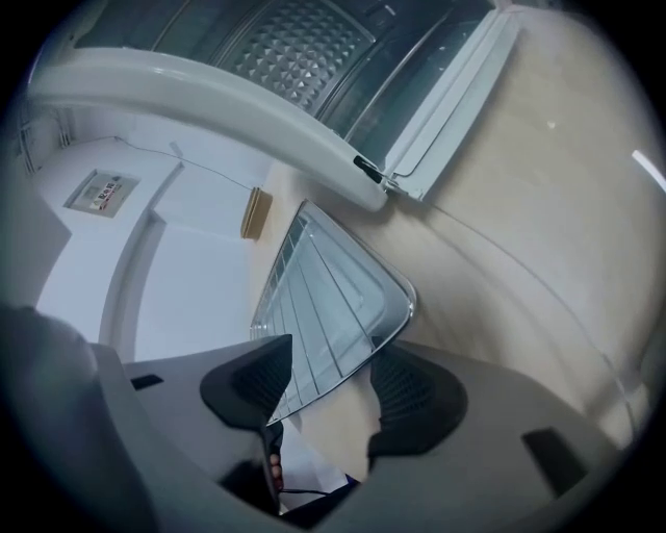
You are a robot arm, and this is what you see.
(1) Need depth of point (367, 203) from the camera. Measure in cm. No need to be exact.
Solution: 11
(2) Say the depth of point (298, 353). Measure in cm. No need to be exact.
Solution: 21
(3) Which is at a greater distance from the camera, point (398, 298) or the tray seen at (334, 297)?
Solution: tray seen at (334, 297)
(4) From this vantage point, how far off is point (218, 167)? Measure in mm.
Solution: 1187
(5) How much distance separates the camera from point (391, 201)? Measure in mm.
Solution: 133
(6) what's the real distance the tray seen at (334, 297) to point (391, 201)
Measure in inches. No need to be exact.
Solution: 4
